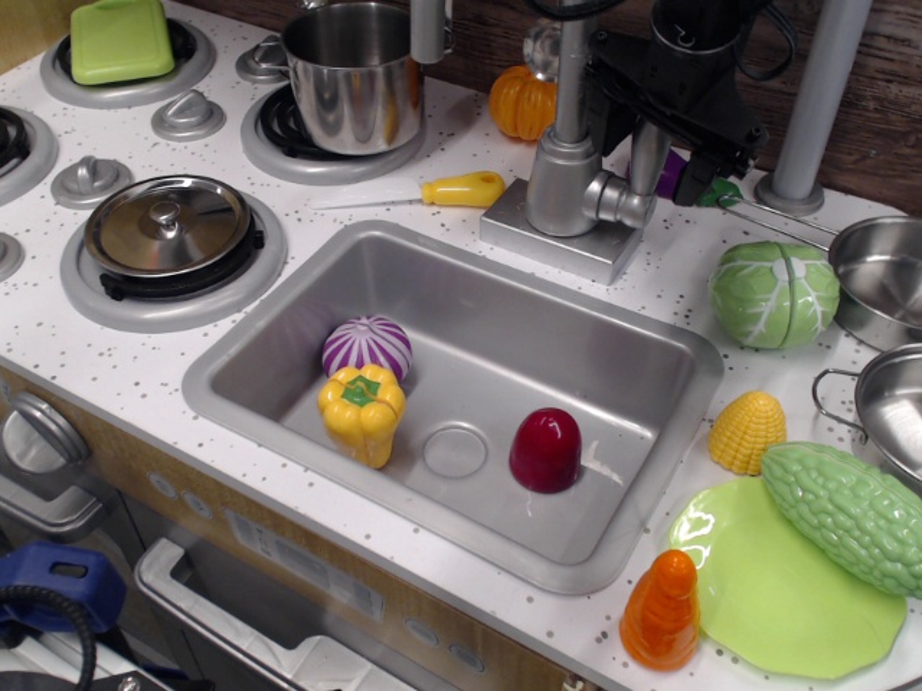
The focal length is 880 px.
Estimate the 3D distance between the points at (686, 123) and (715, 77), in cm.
2.9
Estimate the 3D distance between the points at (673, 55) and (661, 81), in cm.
3.1
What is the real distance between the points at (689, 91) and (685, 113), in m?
0.015
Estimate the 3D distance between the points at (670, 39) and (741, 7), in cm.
3.5
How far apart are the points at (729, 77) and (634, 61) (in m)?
0.047
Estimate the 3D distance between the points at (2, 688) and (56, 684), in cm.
1.7
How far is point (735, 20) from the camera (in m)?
0.368
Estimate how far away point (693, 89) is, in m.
0.406
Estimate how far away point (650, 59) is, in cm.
41.0
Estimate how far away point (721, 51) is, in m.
0.381
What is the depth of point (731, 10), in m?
0.368
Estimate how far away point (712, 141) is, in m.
0.435
